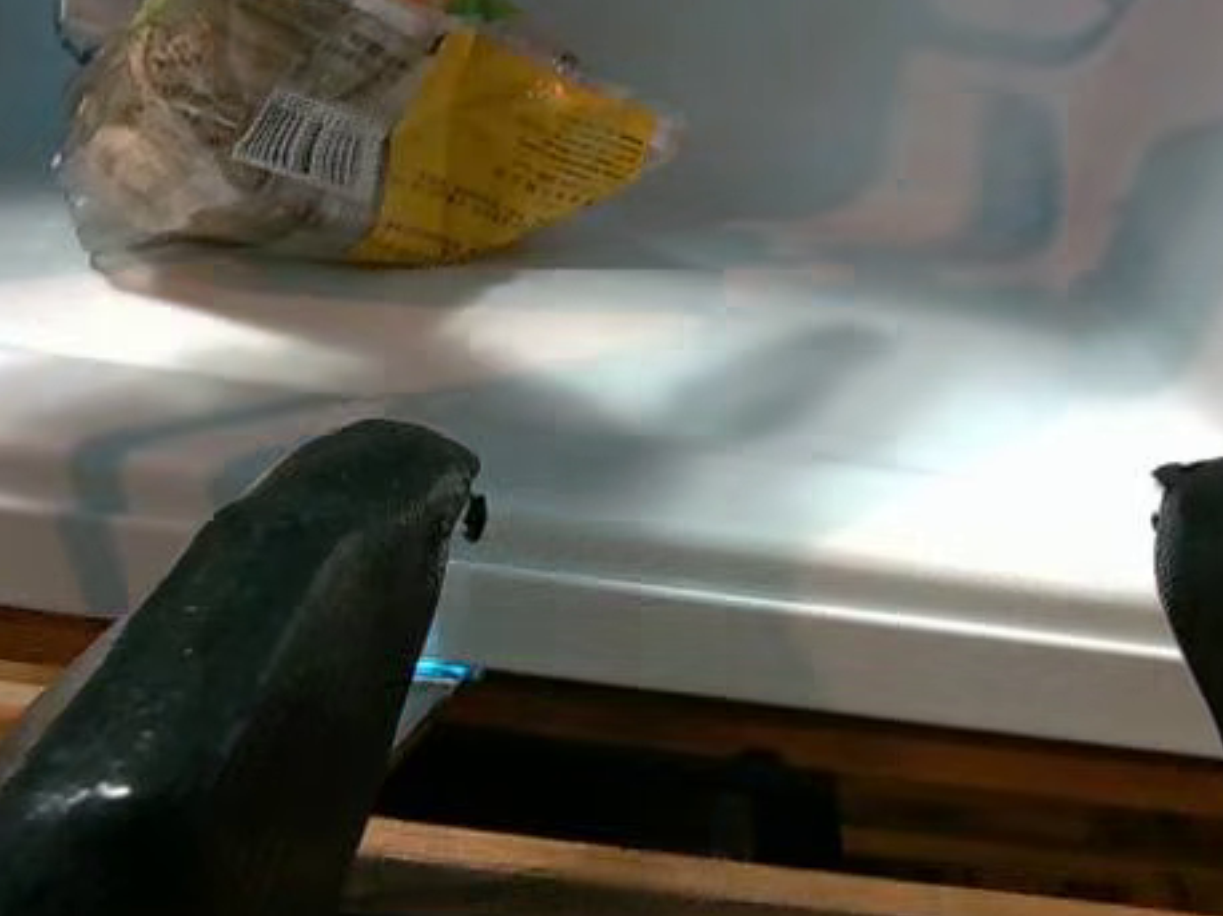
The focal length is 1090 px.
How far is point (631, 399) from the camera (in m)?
0.218
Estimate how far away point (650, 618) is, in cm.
18.3
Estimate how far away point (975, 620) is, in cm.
18.2
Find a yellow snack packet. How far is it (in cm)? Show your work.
Position in the image: (327, 97)
Endpoints: (78, 69), (585, 73)
Apparent size = sqrt((585 - 78)**2 + (73 - 69)**2) = 507 px
Physical size ~ 10.8 cm
Depth = focal length * physical size / apparent size = 1090 * 10.8 / 507 = 23.2 cm
